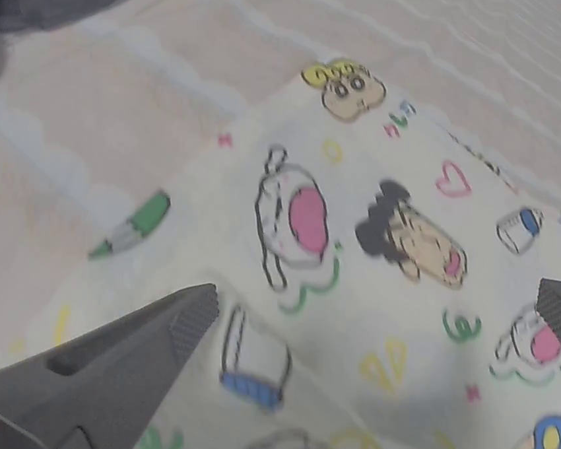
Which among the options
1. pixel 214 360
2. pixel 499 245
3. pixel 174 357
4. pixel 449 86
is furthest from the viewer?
pixel 449 86

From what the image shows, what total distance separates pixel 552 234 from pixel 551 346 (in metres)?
0.073

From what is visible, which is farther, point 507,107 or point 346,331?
point 507,107

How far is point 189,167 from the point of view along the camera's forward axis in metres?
0.152

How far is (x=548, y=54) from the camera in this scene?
1.114 feet

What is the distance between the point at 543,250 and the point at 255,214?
6.64 inches

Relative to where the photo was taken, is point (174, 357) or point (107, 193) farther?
point (107, 193)

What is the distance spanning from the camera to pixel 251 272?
0.141 m

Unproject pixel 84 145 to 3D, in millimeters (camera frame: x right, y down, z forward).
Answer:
(-88, -30, 146)

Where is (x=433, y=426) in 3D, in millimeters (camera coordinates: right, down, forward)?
(55, 86, 128)

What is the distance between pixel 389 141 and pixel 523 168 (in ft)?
0.397

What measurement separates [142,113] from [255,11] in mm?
118

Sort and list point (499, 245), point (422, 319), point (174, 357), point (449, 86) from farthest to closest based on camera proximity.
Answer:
1. point (449, 86)
2. point (499, 245)
3. point (422, 319)
4. point (174, 357)

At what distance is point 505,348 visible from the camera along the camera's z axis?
0.478 ft

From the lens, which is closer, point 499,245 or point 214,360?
point 214,360

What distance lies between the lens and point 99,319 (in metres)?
0.121

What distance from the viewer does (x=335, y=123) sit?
17.7cm

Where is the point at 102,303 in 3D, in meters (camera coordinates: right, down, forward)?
(-0.063, 0.030, 0.124)

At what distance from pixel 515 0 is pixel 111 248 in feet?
2.240

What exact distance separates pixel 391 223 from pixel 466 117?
125mm

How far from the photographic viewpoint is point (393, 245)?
0.521 ft

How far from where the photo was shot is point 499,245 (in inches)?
6.65

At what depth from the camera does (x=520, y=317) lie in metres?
0.153
